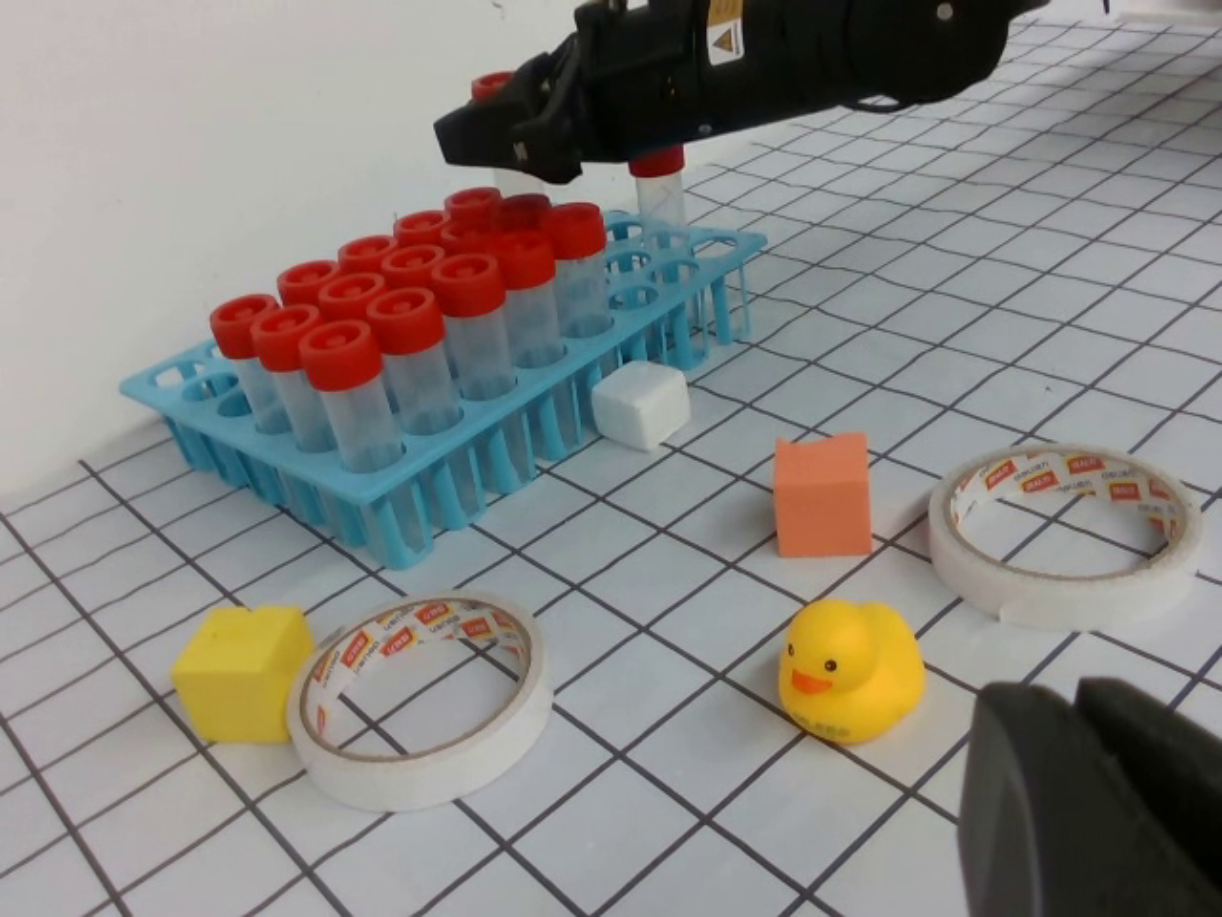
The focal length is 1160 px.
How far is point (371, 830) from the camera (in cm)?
38.5
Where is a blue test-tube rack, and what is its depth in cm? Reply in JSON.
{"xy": [388, 511], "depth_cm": 48.6}
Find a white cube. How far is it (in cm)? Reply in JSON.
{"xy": [642, 402], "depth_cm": 54.5}
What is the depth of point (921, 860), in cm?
34.8
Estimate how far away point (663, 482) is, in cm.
54.5
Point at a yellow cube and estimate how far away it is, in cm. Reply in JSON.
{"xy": [235, 669], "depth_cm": 40.6}
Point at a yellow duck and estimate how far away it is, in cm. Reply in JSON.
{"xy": [850, 658], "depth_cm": 37.6}
